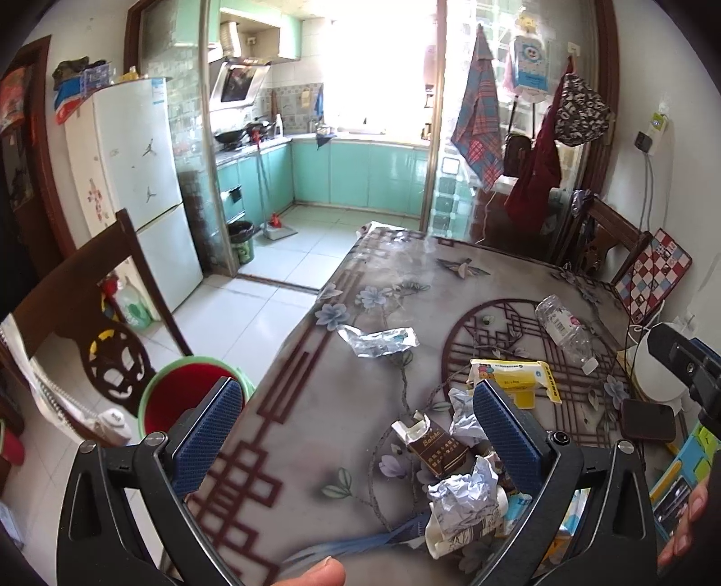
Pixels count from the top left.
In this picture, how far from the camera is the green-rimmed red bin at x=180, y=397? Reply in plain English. The picture puts the green-rimmed red bin at x=180, y=397 at a depth of 47.7 cm.
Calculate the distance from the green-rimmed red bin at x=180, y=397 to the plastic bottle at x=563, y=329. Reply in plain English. The segment joining the green-rimmed red bin at x=180, y=397 and the plastic bottle at x=563, y=329 has a length of 77.3 cm.
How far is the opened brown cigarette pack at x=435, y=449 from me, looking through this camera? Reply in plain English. The camera sees the opened brown cigarette pack at x=435, y=449 at a depth of 26.8 cm.
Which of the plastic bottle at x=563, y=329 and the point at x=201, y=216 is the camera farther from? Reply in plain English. Of the plastic bottle at x=563, y=329 and the point at x=201, y=216, the one sitting further away is the point at x=201, y=216.
